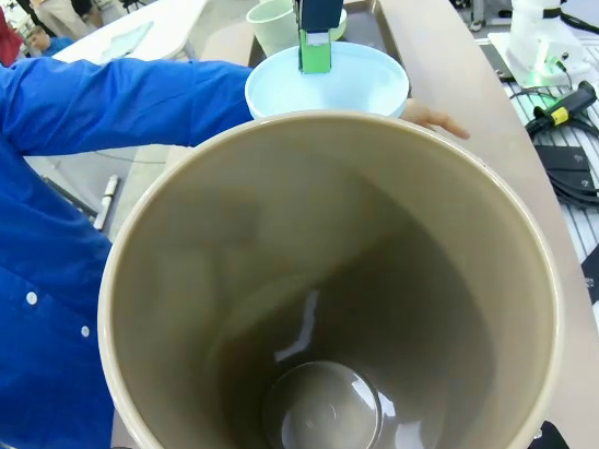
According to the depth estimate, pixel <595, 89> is 28 in from the camera.
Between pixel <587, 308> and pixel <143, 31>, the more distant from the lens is pixel <143, 31>.
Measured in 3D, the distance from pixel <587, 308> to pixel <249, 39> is 34 in.
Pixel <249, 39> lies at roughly 34 in from the camera.
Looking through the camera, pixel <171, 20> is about 47 in away.
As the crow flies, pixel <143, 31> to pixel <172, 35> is 7 in.
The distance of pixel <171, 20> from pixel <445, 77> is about 39 in.
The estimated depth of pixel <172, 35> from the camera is 43 in.
